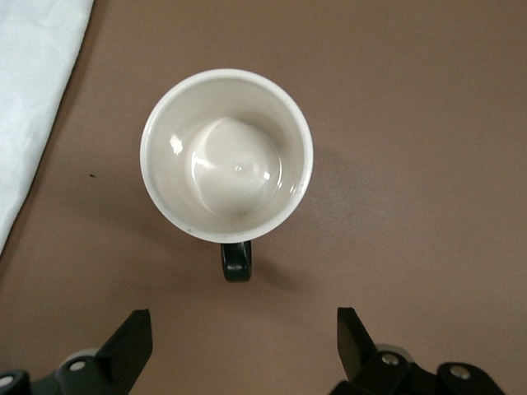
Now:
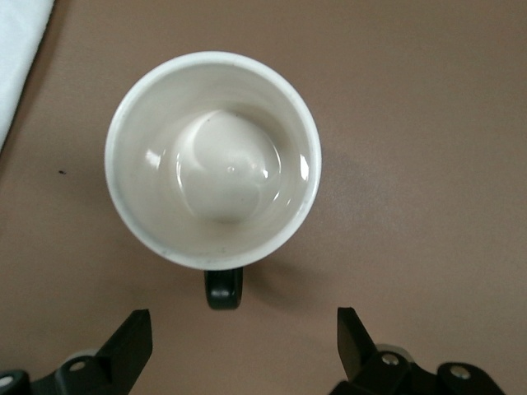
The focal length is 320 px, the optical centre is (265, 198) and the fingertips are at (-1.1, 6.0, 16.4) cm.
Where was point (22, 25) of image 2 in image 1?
[59, 53]
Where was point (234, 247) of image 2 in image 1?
[243, 227]
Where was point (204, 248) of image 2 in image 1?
[220, 228]
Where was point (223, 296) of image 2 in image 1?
[237, 269]
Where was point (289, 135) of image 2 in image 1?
[287, 138]
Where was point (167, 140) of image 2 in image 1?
[184, 143]
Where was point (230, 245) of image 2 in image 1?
[241, 226]
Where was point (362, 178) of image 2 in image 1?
[352, 171]
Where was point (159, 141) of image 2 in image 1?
[179, 144]
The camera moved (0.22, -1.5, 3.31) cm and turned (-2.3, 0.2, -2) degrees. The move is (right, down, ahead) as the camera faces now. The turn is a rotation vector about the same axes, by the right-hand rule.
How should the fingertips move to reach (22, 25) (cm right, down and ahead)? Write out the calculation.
Same point in image 1: (59, 53)
Lens distortion: small
Corrected for the turn = (59, 53) rotated by (2.3, -0.2, 2) degrees = (59, 30)
Shift in x = 59 - 22 = 37 px
Pixels from centre = 59 - 265 = -206 px
Depth = (focal length × move right - pixels from centre × move ahead) / shift = (320 × 0.22 - (-206) × 3.31) / 37 = (70.4 - (-681.86)) / 37 = 752.26 / 37 = 20.3 cm
Right of the camera ≈ -15.6 cm
Down from the camera ≈ -11.1 cm
From the fingertips = (right, down, depth) - fingertips = (-15.6, -11.1, 20.3) - (-1.1, 6.0, 16.4) = (-14.5, -17.1, 3.9) cm
Is that point where the fingertips would close? no
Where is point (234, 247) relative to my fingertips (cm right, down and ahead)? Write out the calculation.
Same point in image 1: (243, 227)
Lens distortion: small
Corrected for the turn = (243, 227) rotated by (2.3, -0.2, 2) degrees = (241, 213)
Shift in y = 213 - 247 = -34 px
Pixels from centre = 213 - 198 = 15 px
Depth = (focal length × move down - pixels from centre × move ahead) / shift = (320 × (-1.5) - 15 × 3.31) / (-34) = (-480 - 49.65) / (-34) = -529.65 / (-34) = 15.6 cm
Right of the camera = (x - centre x) × depth / focal length = (234 - 265) × 15.6 / 320 = -1.5 cm
Down from the camera = (y - centre y) × depth / focal length = (247 - 198) × 15.6 / 320 = 2.4 cm
From the fingertips = (right, down, depth) - fingertips = (-1.5, 2.4, 15.6) - (-1.1, 6.0, 16.4) = (-0.4, -3.6, -0.8) cm
Is that point where the fingertips would close? no
